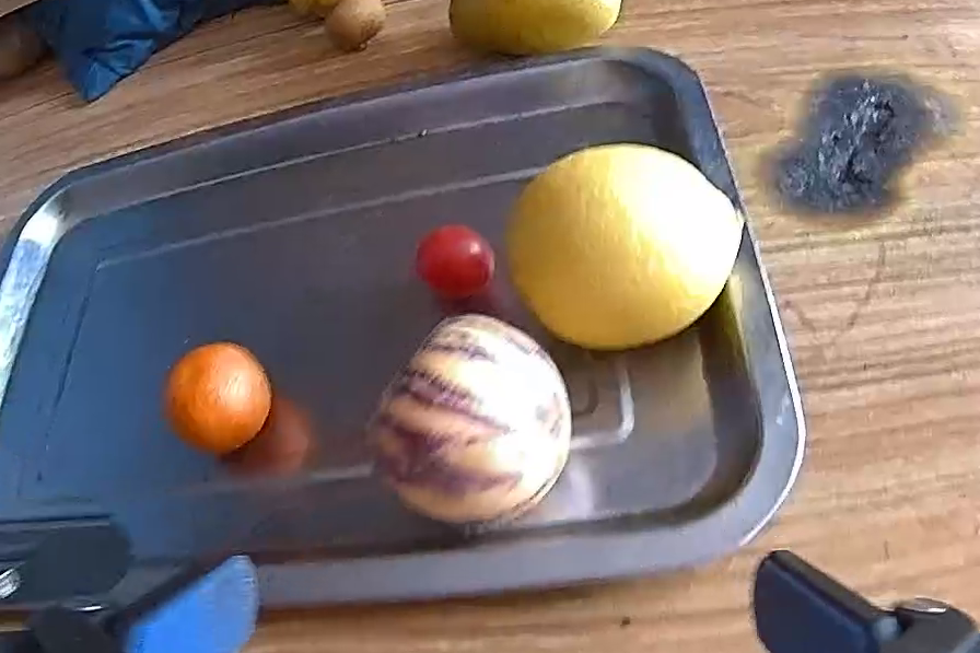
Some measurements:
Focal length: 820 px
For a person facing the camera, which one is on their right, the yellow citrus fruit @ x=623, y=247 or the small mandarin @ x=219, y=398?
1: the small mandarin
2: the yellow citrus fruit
1
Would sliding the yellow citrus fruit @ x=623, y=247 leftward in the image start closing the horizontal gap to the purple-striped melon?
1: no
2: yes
2
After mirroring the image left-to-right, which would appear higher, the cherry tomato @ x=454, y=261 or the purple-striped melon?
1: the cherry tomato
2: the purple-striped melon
1
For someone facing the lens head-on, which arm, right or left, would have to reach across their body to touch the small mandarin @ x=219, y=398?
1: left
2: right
1
